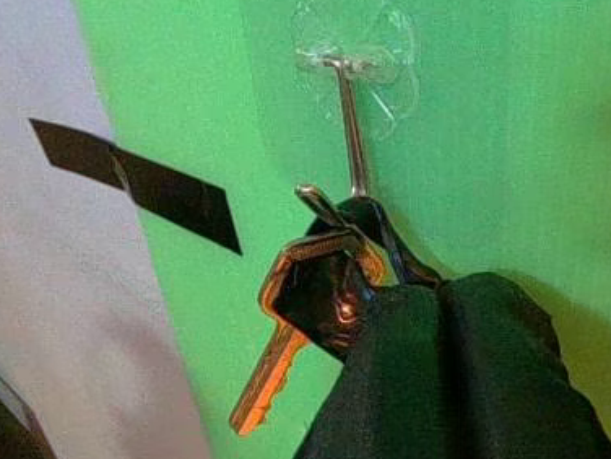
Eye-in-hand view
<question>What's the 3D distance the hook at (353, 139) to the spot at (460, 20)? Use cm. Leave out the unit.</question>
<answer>3.0</answer>
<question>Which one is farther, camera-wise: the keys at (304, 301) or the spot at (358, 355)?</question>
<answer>keys at (304, 301)</answer>
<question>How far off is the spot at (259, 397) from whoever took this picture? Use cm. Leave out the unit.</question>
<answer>14.0</answer>
